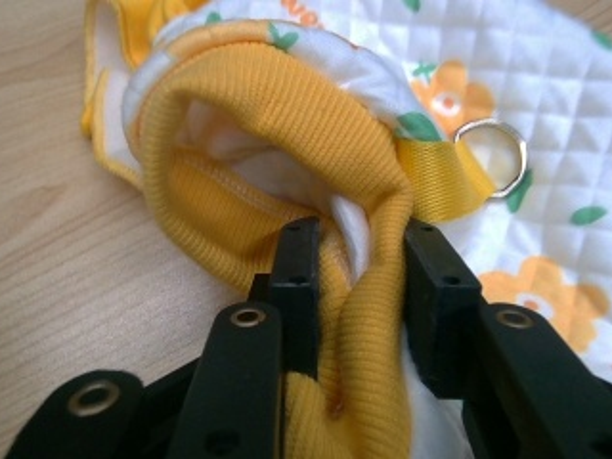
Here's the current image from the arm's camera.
Is it more than 20cm from the camera to the spot at (6, 425)? Return JSON.

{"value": false}

Along the viewing direction, how far away is the spot at (136, 209)? In cm, please. Return JSON.

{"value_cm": 12.8}

What's the depth to the spot at (81, 272)? In cm, please. Return JSON.

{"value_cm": 11.9}

what depth is the spot at (393, 62) at
In cm, please. Return JSON.

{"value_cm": 13.6}

Guess how far the spot at (77, 157) is from the lens. In cm, please. Return JSON.

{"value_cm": 13.6}

How far does the spot at (20, 272) lie from the point of view of this shot? In cm, please. Return JSON.

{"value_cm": 11.8}

What's the length of the vector from the spot at (77, 157) to the spot at (81, 272)? In cm, please. Return JSON.

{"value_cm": 4.1}

